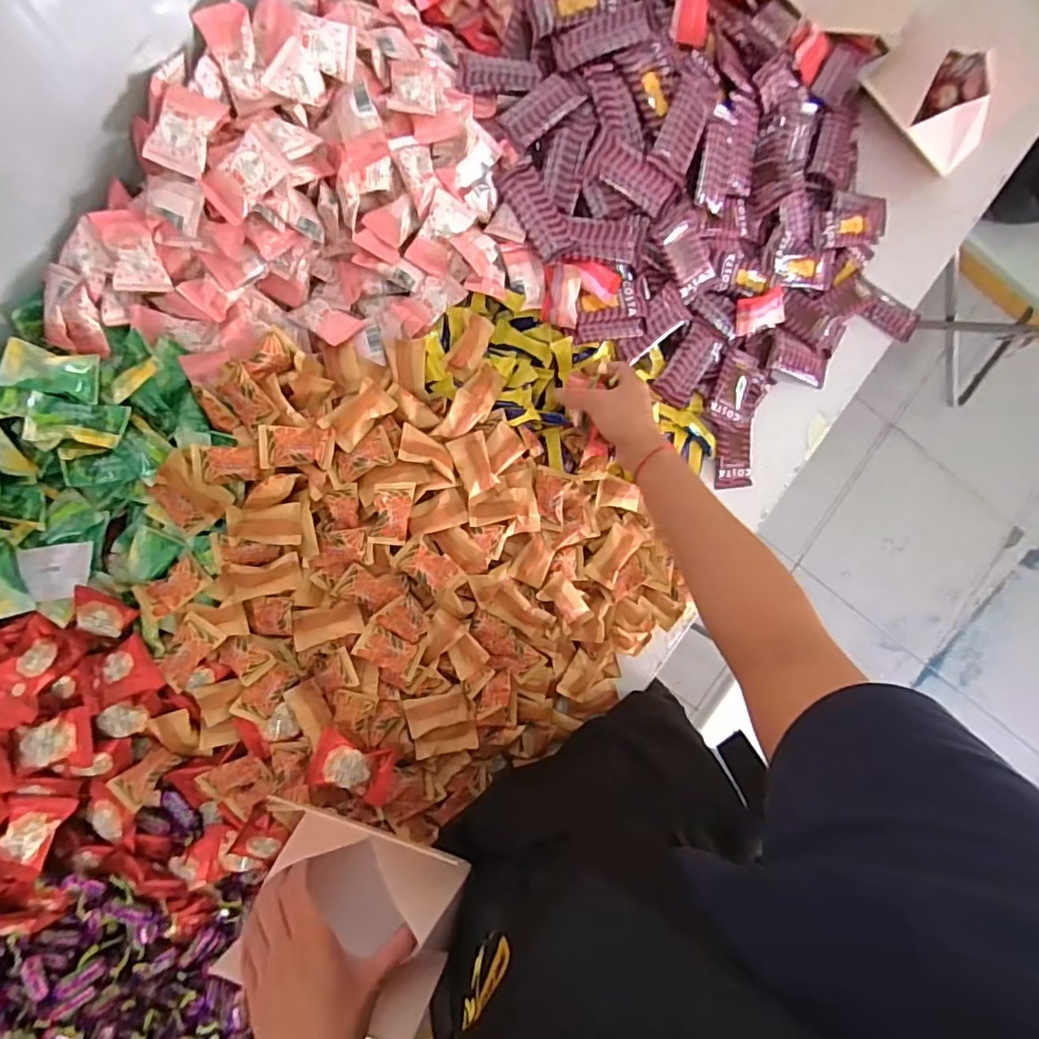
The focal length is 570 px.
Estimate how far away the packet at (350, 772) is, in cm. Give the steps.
Opposite edges: (311, 754), (395, 782)
True size ≈ 8.6 cm
Size in the image = √((395 - 311)² + (782 - 754)²) = 89 px
Depth = focal length · true size / size in the image = 570 · 8.6 / 89 = 55.1 cm
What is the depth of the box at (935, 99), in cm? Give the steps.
Opposite edges: (891, 50), (977, 145)
True size ≈ 15.5 cm
Size in the image = √((977 - 891)² + (145 - 50)²) = 128 px
Depth = focal length · true size / size in the image = 570 · 15.5 / 128 = 69.0 cm
